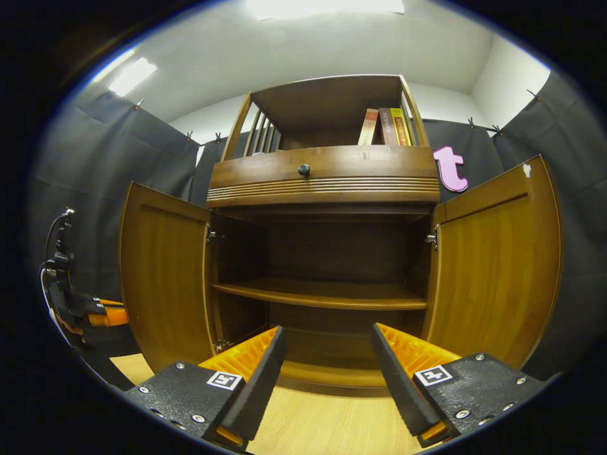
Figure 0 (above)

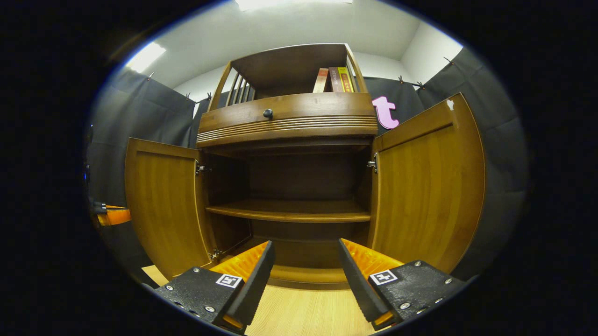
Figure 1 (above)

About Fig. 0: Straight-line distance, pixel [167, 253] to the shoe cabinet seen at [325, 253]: 629 mm.
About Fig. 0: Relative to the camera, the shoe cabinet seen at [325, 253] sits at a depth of 867 mm.
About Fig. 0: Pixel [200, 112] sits 1418 mm from the camera.
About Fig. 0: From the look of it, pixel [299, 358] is 591 mm from the camera.
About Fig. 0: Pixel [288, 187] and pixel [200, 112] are 1730 mm apart.
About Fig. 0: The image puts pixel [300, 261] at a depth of 897 mm.
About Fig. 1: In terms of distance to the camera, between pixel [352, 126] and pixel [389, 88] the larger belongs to pixel [389, 88].
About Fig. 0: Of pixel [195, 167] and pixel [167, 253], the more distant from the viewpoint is pixel [195, 167].
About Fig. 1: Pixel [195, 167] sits 437 mm from the camera.
